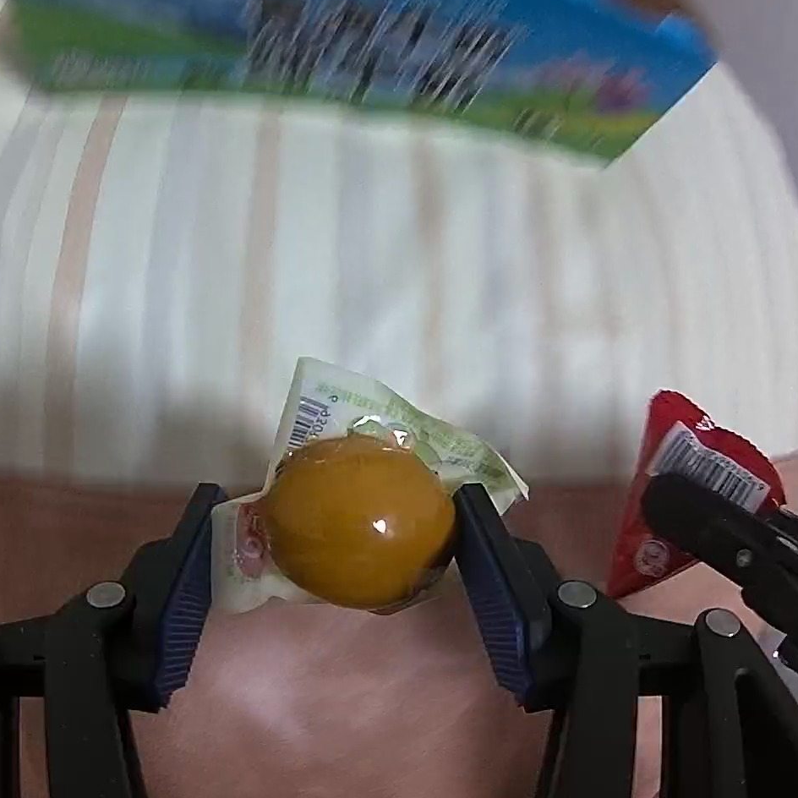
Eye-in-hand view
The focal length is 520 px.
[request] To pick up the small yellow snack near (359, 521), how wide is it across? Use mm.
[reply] roughly 40 mm
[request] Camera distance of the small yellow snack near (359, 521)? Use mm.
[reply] Its depth is about 98 mm.
